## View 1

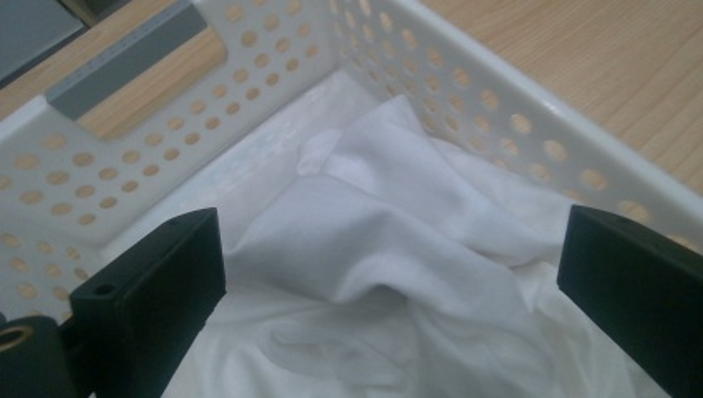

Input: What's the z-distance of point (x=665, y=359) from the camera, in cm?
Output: 6.6
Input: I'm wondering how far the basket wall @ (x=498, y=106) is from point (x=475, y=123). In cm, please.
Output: 1.9
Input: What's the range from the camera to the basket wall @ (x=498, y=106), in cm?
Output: 13.3
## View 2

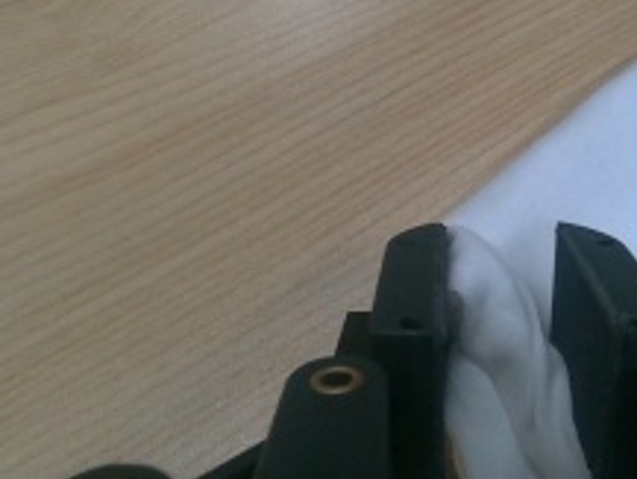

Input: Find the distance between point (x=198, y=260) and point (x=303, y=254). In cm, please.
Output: 1.9
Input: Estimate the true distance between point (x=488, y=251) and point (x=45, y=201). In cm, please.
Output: 8.6
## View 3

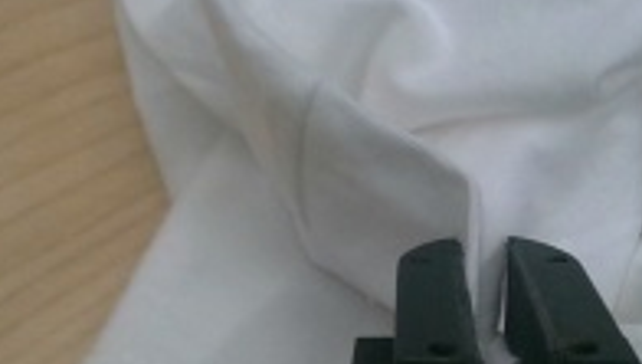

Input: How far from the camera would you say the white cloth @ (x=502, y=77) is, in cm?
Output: 12.3
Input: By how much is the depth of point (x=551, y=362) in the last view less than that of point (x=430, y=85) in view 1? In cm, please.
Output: 8.8
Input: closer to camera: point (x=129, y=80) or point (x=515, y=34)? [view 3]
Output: point (x=515, y=34)
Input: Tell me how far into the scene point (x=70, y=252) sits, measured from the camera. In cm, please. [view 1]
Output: 19.6
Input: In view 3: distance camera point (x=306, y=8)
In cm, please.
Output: 13.3
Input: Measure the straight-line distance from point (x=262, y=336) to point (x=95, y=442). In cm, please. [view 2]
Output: 3.0
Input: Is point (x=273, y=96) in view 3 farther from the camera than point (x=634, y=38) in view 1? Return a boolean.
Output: False
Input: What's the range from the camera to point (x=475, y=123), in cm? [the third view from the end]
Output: 15.2
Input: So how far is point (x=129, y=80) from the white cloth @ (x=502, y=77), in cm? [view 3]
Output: 9.1
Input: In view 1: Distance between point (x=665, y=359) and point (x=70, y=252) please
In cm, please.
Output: 24.9
